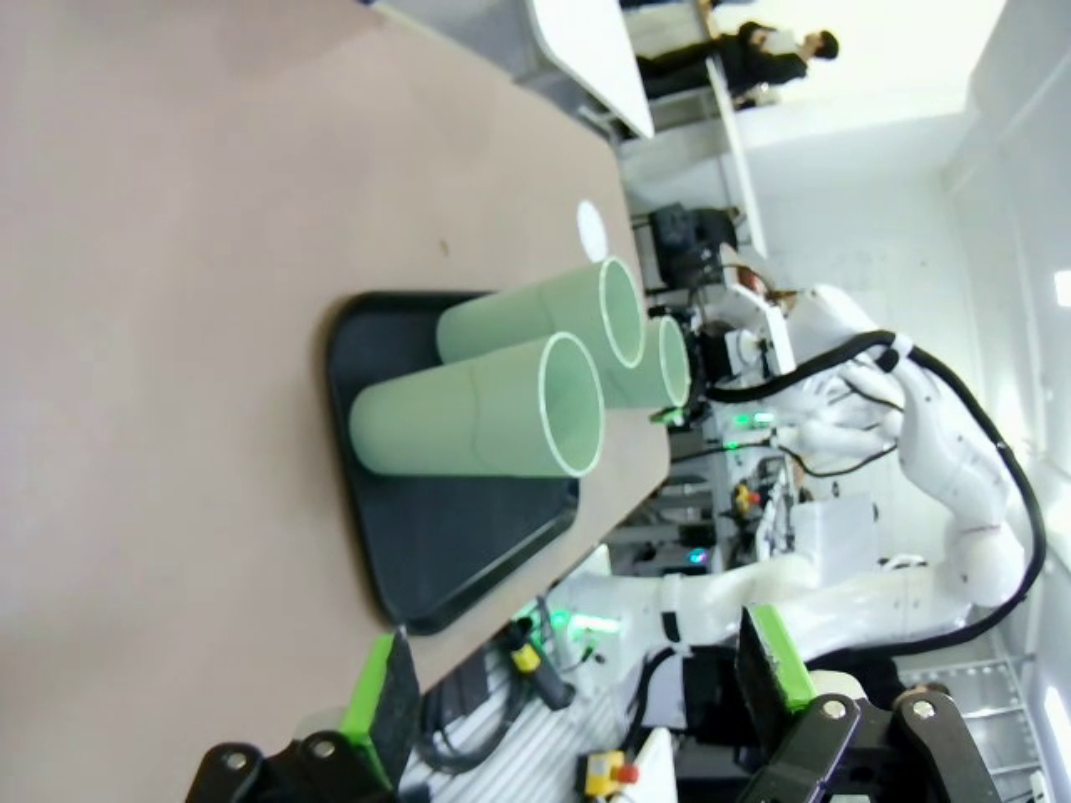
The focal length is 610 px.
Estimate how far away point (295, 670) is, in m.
0.34
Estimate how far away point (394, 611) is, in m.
0.41
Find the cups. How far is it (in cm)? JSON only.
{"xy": [477, 415], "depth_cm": 34.8}
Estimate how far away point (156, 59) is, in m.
0.28
